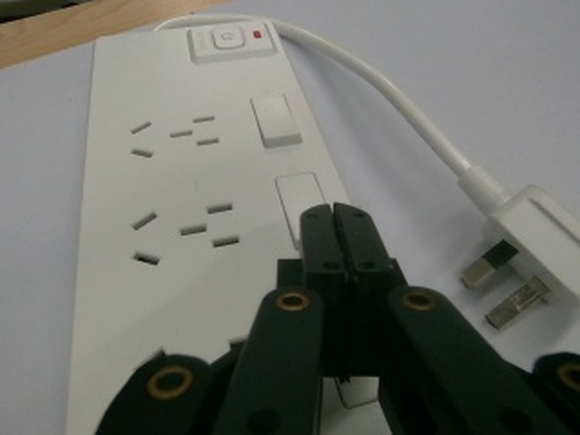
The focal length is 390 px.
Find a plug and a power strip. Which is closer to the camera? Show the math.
Plug: pixel (568, 265), depth ≈ 10.8 cm
Power strip: pixel (211, 167), depth ≈ 13.4 cm
Compare the depths: 10.8 < 13.4
Answer: plug
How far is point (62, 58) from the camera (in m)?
0.213
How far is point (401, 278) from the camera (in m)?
0.082
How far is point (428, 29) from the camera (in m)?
0.242
